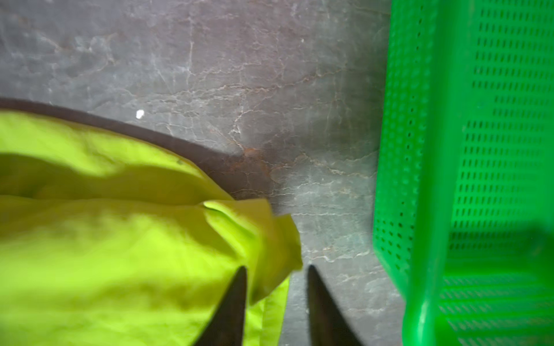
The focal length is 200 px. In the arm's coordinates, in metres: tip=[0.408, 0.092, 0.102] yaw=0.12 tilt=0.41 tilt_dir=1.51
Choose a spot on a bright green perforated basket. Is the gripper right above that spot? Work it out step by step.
Bright green perforated basket: pixel (479, 150)
Going straight down, the gripper lands at: (264, 218)
Gap right in the image ≈ 0.210 m
Gap up in the image ≈ 0.060 m
Image right, in the arm's axes = (cos(yaw), sin(yaw)) = (cos(0.12), sin(0.12)) = (0.993, 0.120)
Image up, in the arm's axes = (-sin(yaw), cos(yaw)) = (-0.120, 0.993)
Move = gap right · image right + gap up · image up = 0.210 · (0.993, 0.120) + 0.060 · (-0.120, 0.993) = (0.201, 0.085) m
Goal = tip + move = (0.408, 0.092) + (0.201, 0.085) = (0.609, 0.177) m
Length of the move = √(0.201² + 0.085²) = 0.218 m
Lined up (within 0.02 m)? 0.218 ≥ 0.02, so no
